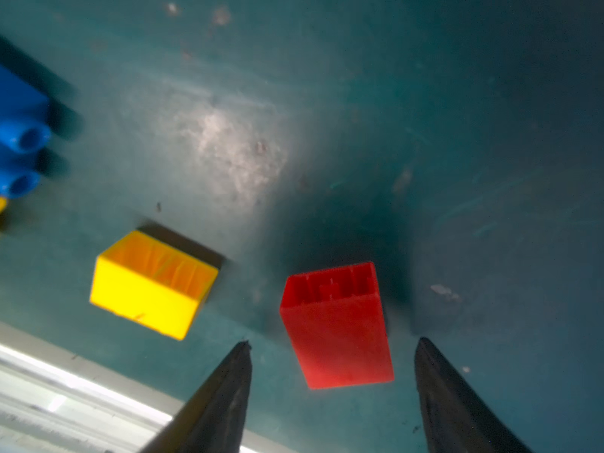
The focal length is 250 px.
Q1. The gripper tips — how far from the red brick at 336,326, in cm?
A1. Close to 2.0 centimeters.

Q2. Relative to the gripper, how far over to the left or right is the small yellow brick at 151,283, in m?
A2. It comes to 0.053 meters to the left.

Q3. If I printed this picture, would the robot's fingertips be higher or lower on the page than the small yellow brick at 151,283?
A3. The robot's fingertips are lower in the picture.

